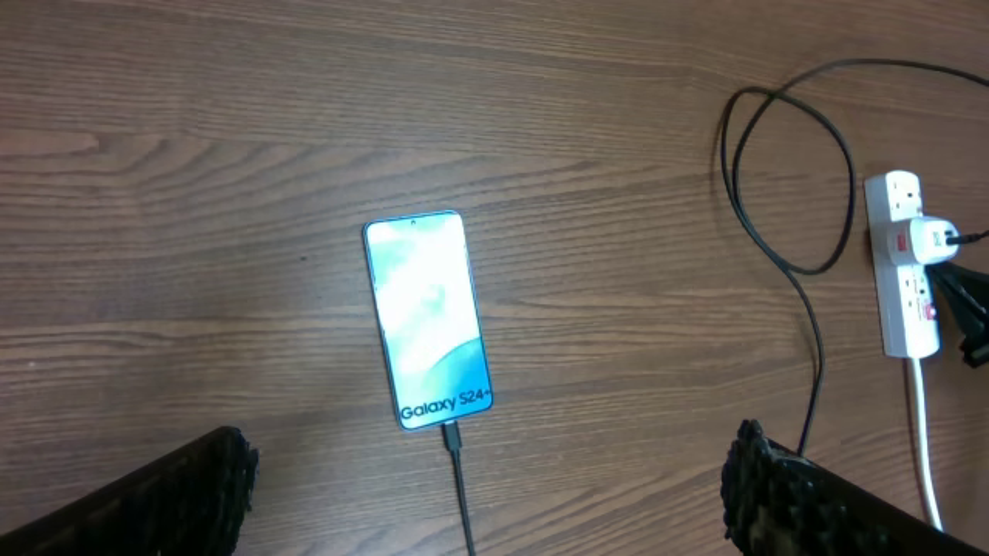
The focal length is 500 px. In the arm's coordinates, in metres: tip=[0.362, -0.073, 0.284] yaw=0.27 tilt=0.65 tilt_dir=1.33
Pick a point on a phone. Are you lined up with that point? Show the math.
Phone: at (418, 244)
Going straight down, the gripper lands at: (354, 360)
Offset right in the image ≈ 0.043 m
Offset up in the image ≈ 0.087 m
Image right, in the arm's axes = (cos(yaw), sin(yaw)) = (cos(0.27), sin(0.27)) = (0.964, 0.267)
Image up, in the arm's axes = (-sin(yaw), cos(yaw)) = (-0.267, 0.964)
Move = offset right × image right + offset up × image up = 0.043 × (0.964, 0.267) + 0.087 × (-0.267, 0.964) = (0.018, 0.095) m
Target = tip + move = (0.362, -0.073) + (0.018, 0.095) = (0.380, 0.022) m
Distance to move = √(0.018² + 0.095²) = 0.097 m
Lined up (within 0.02 m)? 0.097 ≥ 0.02, so no
